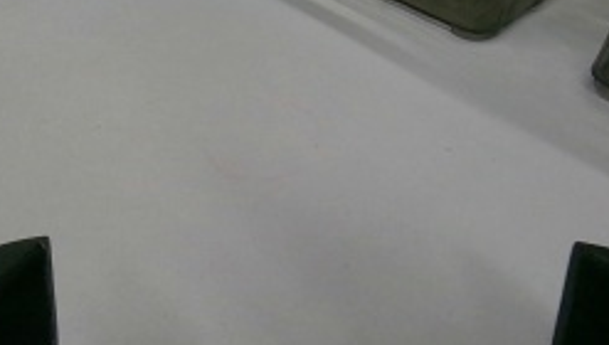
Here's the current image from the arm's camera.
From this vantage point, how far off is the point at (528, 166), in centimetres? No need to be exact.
17cm
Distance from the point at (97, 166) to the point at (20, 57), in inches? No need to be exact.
3in
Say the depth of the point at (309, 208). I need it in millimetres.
162mm
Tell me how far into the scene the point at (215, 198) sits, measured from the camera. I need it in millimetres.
165mm
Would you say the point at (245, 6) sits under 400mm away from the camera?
yes
